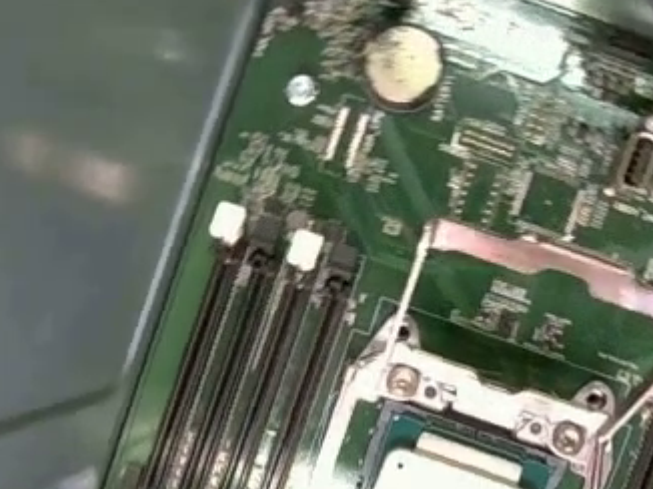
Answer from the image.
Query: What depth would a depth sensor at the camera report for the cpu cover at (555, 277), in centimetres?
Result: 20.9 cm.
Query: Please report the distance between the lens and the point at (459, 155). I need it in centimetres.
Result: 21.4 cm.
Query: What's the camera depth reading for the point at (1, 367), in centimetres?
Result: 14.7 cm.
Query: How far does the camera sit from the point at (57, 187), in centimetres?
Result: 14.6 cm.
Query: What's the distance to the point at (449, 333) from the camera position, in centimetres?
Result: 21.2 cm.
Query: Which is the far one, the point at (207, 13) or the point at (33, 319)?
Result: The point at (207, 13).
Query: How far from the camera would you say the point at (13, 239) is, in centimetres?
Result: 13.6 cm.
